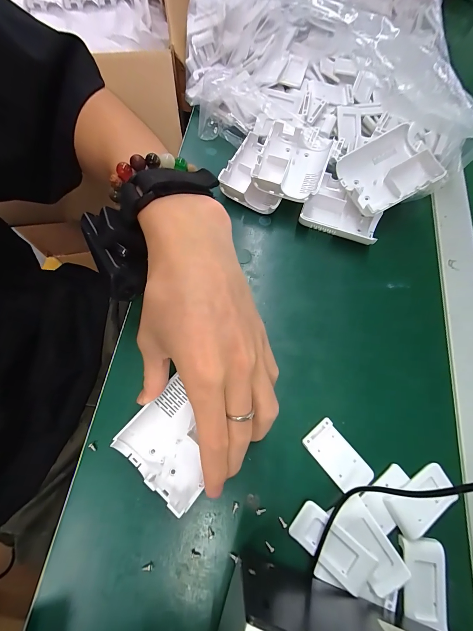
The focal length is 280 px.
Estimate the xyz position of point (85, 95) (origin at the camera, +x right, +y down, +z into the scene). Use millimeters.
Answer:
(-120, -175, 223)

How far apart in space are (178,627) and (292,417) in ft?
0.509

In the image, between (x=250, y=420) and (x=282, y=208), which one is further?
(x=282, y=208)

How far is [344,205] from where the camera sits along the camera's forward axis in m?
0.294

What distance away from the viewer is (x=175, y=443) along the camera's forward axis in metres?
0.211

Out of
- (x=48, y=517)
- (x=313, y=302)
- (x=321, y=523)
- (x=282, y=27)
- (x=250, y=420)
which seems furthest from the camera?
(x=282, y=27)

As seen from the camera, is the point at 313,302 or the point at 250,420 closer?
the point at 250,420

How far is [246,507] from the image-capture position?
0.682 ft

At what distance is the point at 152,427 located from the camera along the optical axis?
21.3 centimetres

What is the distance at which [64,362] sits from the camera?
32.9 cm

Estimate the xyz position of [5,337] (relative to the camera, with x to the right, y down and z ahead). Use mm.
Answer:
(-214, 20, 261)

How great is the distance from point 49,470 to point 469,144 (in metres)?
0.581

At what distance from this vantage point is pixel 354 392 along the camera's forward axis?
24.2 cm

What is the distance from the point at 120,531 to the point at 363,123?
477 millimetres

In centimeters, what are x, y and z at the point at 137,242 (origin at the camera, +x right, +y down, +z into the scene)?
(-6.6, -4.8, 18.5)

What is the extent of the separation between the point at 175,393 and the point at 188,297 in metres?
0.104

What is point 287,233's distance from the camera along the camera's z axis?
29.9 centimetres

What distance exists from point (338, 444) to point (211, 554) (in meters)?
0.120

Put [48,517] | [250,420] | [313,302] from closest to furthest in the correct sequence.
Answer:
[250,420]
[313,302]
[48,517]

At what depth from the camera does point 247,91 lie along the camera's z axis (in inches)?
12.21

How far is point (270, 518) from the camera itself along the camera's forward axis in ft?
0.674
